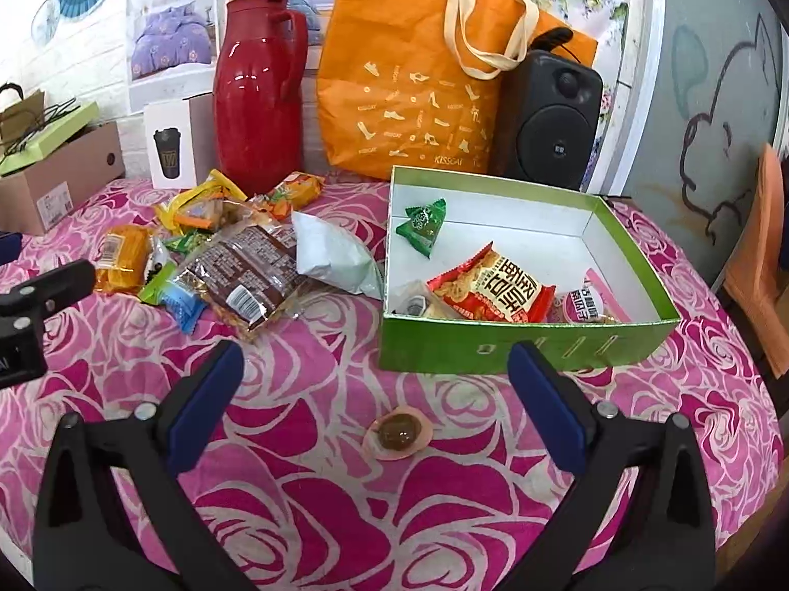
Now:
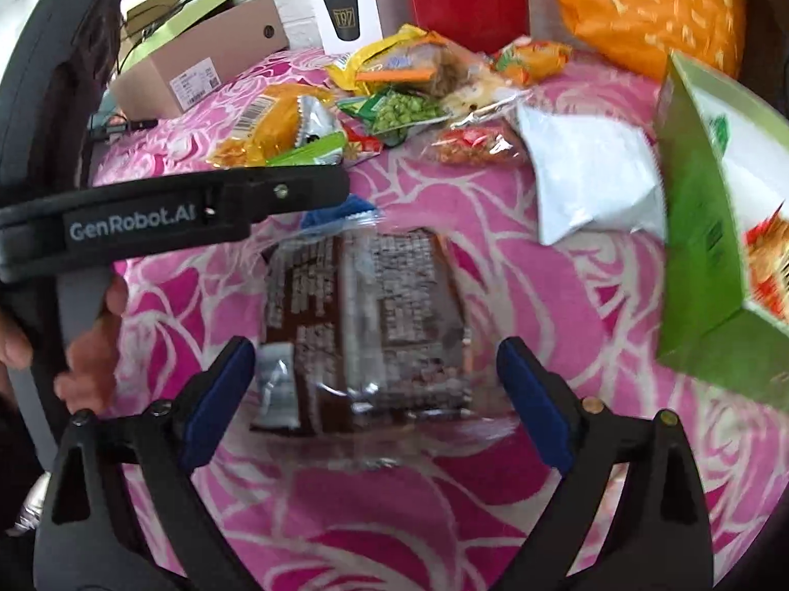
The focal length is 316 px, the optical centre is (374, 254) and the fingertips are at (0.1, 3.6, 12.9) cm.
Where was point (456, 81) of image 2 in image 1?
[236, 222]
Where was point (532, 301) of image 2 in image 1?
[287, 350]
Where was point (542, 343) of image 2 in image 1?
[293, 371]
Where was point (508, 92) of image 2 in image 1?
[273, 224]
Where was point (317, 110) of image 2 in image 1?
[160, 245]
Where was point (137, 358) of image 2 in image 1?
[54, 423]
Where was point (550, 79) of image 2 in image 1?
[310, 204]
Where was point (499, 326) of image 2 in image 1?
[266, 367]
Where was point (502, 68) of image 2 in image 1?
[274, 202]
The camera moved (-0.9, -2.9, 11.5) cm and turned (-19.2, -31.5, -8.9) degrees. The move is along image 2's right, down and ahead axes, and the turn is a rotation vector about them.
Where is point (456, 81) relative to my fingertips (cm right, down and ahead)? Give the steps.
Same point in image 1: (236, 222)
Lens distortion: too large to triangulate
Estimated depth ≈ 19.3 cm
Right of the camera ≈ 5.8 cm
Down from the camera ≈ -12.2 cm
Offset = (right, down, depth) - fingertips = (5.8, -12.2, 19.3) - (0.1, 3.6, 12.9) = (5.7, -15.8, 6.4) cm
Between the fingers? no
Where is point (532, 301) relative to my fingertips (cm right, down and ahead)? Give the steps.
Same point in image 1: (287, 350)
Lens distortion: too large to triangulate
Estimated depth ≈ 12.4 cm
Right of the camera ≈ 6.9 cm
Down from the camera ≈ 2.1 cm
Offset = (right, down, depth) - fingertips = (6.9, 2.1, 12.4) - (0.1, 3.6, 12.9) = (6.8, -1.5, -0.5) cm
Between the fingers? no
